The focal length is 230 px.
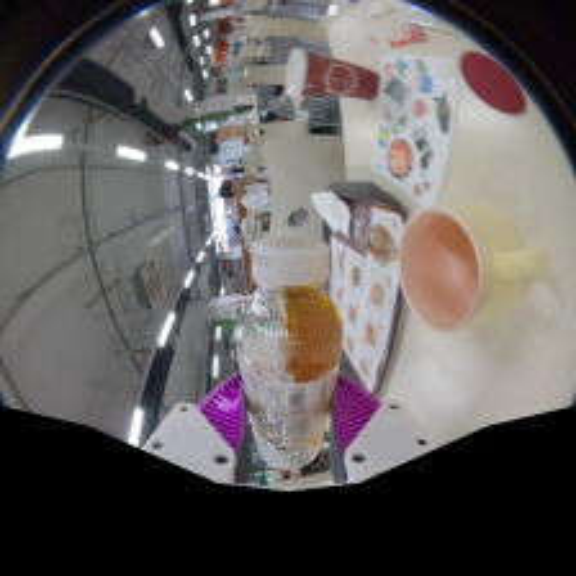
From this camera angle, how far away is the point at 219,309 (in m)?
7.735

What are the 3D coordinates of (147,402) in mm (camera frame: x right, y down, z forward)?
(-2441, 2001, 2929)

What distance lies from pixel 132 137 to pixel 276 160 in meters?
5.899

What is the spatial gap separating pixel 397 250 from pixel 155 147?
7.508m

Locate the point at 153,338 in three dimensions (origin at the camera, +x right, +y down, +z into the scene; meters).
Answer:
(-3.164, 1.189, 4.473)

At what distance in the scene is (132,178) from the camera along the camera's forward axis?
12.837ft

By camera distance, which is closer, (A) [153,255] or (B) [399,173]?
(B) [399,173]

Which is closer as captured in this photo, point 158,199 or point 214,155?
point 158,199

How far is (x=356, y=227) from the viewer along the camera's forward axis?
1.283ft

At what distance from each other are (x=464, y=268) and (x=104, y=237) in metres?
4.869

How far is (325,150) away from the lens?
0.605 meters

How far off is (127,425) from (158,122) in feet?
23.284

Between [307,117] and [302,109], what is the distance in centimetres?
16.4

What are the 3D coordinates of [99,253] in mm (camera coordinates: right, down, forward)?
(-3524, -632, 2993)

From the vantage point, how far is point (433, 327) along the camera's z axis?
0.440 ft

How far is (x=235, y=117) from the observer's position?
6.716 ft

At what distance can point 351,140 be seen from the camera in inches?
13.36

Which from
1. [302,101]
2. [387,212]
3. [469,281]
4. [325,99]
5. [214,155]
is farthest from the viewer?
[214,155]

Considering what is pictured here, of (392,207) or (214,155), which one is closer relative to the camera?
(392,207)

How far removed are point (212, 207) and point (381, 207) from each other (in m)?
8.191

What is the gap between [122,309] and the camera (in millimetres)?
3716

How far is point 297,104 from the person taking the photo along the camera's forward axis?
139.8 centimetres

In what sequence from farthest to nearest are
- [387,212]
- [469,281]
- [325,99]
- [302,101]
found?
[325,99] > [302,101] > [387,212] > [469,281]
